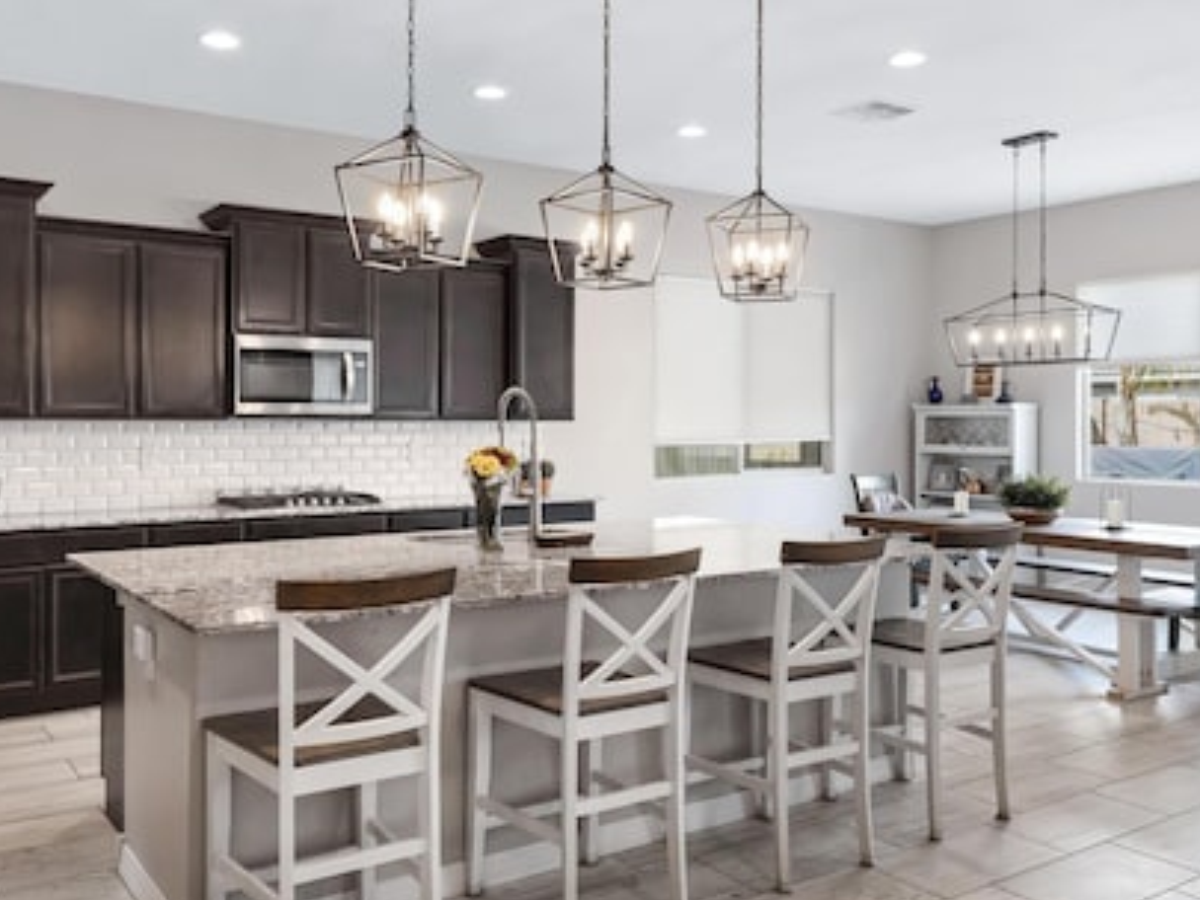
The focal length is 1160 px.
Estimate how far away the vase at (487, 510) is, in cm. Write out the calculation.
Edge pixels: (487, 478), (492, 550)
Real size ≈ 25.7 cm
Size in the image = √((492 − 487)² + (550 − 478)²) = 72 px
Depth = focal length × real size ÷ size in the image = 1160 × 25.7 ÷ 72 = 414.1 cm
